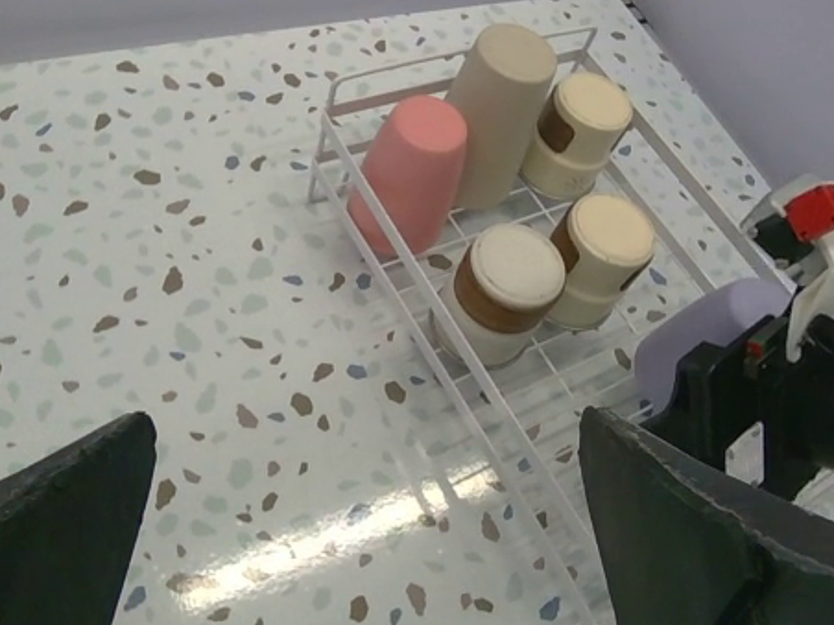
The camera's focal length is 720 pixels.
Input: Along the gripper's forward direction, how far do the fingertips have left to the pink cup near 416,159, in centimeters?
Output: I'd say 30.6 cm.
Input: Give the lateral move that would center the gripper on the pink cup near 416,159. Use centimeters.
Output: 1.5 cm right, more or less.
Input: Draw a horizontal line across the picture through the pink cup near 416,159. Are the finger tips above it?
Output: No.
